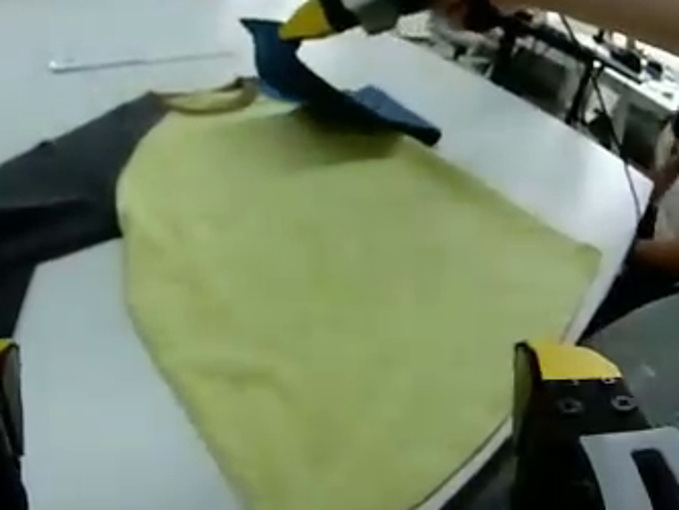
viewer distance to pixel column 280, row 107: 45.1cm
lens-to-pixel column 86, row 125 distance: 34.1cm
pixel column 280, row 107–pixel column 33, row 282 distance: 32.4cm
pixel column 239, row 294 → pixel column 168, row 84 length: 32.4cm
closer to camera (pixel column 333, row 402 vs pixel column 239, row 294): Pixel column 333, row 402
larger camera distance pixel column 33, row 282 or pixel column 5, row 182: Pixel column 5, row 182
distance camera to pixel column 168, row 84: 44.7cm
